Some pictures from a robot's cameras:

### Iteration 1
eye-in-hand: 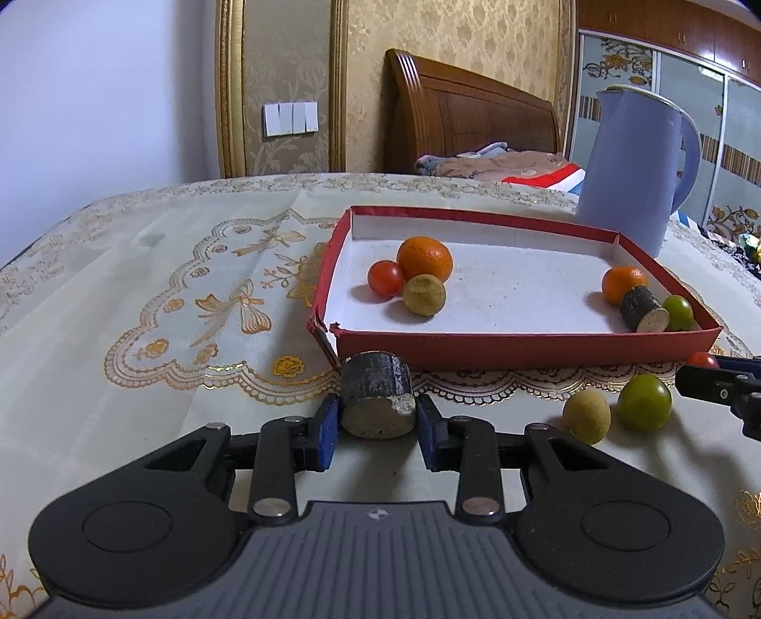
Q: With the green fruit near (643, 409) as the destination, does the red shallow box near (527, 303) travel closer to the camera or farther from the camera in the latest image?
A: closer

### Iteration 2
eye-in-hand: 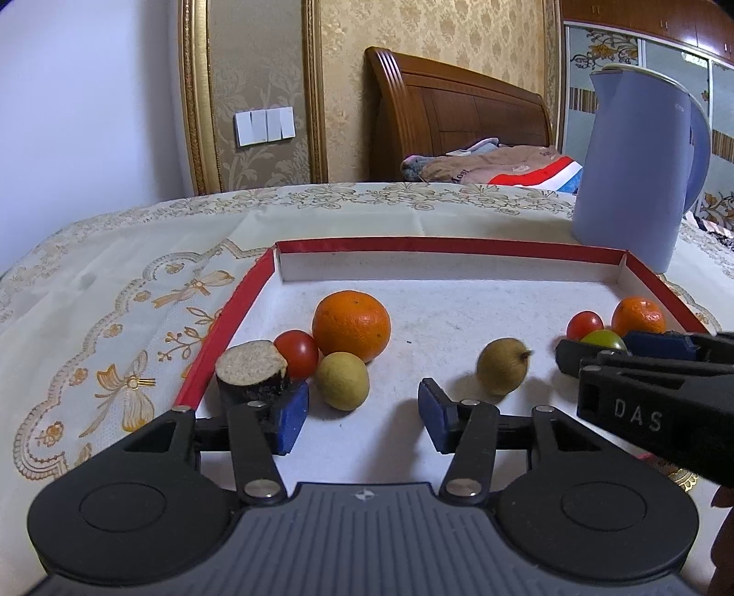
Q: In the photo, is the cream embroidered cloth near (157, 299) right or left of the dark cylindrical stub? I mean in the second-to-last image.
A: left
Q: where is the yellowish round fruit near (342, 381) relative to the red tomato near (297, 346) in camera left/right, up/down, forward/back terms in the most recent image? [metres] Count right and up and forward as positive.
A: +0.025, -0.013, -0.022
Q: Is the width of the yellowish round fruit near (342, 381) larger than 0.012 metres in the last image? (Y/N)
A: Y.
